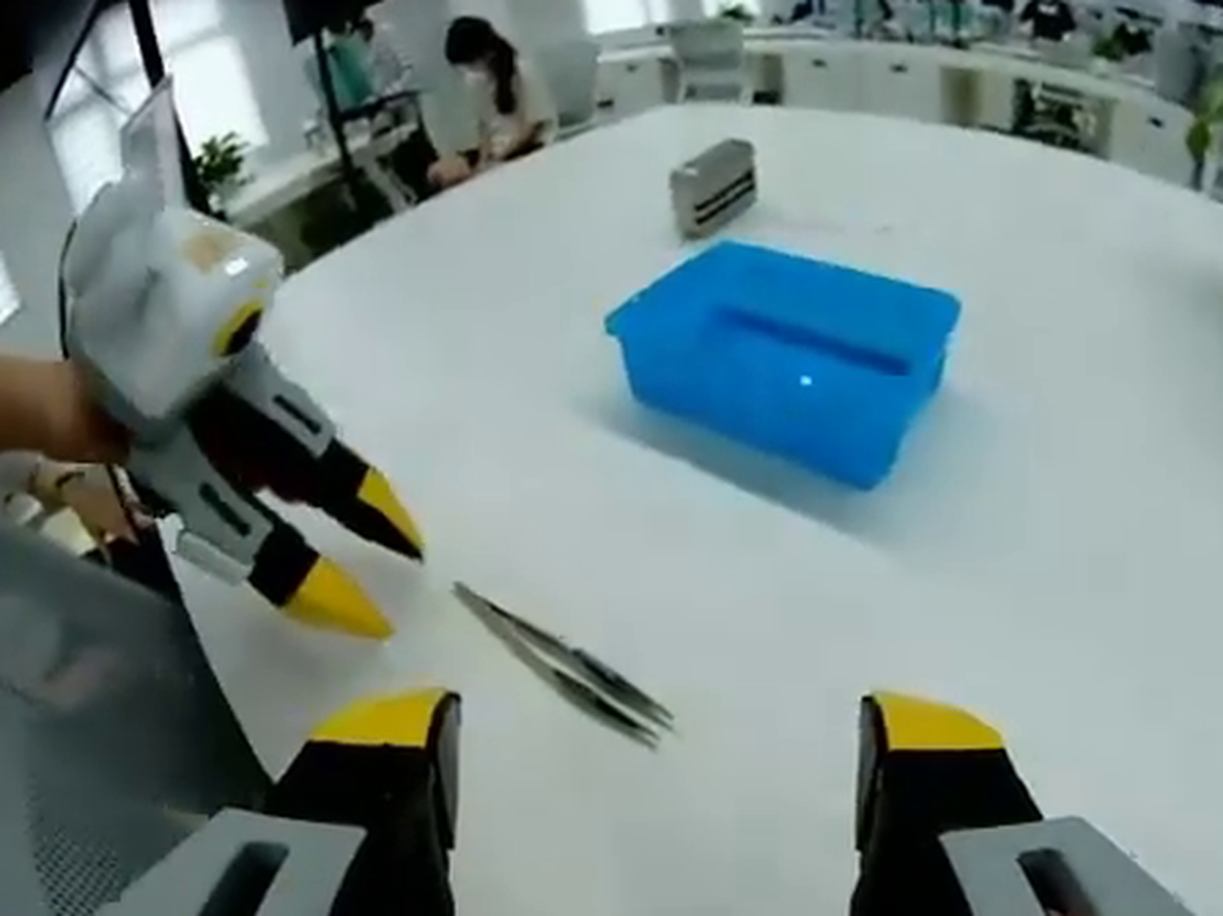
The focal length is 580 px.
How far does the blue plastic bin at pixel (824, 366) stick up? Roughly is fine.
approx. 5 centimeters
